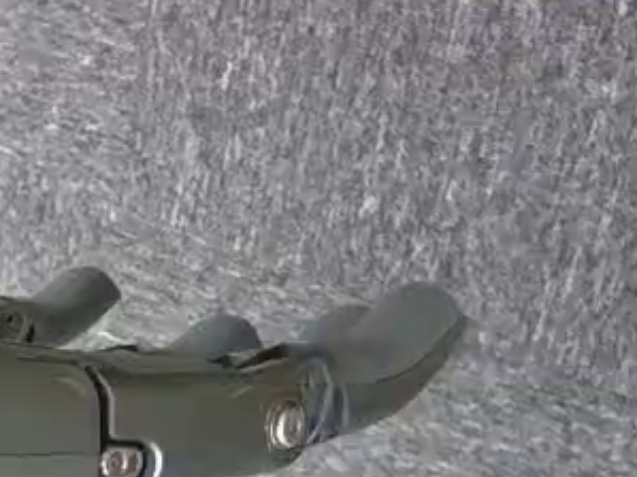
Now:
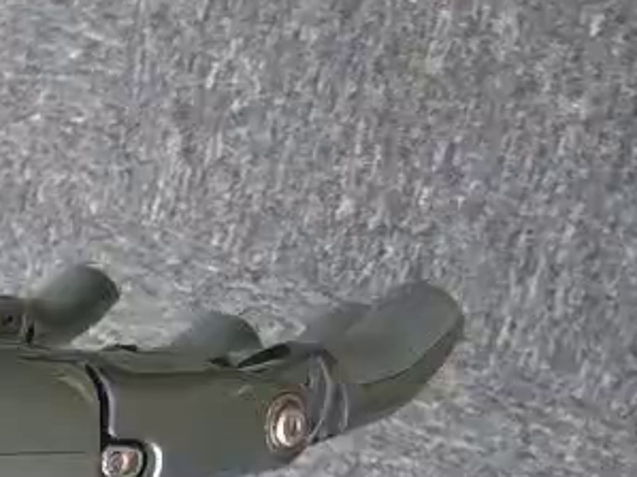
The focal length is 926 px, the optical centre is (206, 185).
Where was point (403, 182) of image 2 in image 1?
[428, 176]
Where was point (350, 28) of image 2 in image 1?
[367, 20]
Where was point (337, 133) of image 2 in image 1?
[358, 129]
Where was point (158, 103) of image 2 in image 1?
[173, 106]
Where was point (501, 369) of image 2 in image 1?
[539, 366]
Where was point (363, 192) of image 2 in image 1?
[387, 189]
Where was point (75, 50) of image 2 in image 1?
[87, 56]
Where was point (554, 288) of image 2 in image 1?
[592, 280]
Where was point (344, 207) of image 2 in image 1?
[367, 205]
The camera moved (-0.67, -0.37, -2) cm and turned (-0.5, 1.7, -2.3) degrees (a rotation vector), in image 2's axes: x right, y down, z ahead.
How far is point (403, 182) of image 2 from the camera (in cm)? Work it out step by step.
In image 1: (428, 176)
Lens distortion: small
Without the rotation = (428, 176) rotated by (0.5, -1.7, 2.3) degrees = (400, 176)
Disparity in y = 176 - 182 = -6 px, too small to triangulate
Estimated depth: about 69.8 cm
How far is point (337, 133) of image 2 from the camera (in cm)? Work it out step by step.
In image 1: (358, 129)
Lens distortion: small
Without the rotation = (358, 129) rotated by (0.5, -1.7, 2.3) degrees = (332, 127)
Disparity in y = 127 - 133 = -6 px, too small to triangulate
Estimated depth: about 71.7 cm
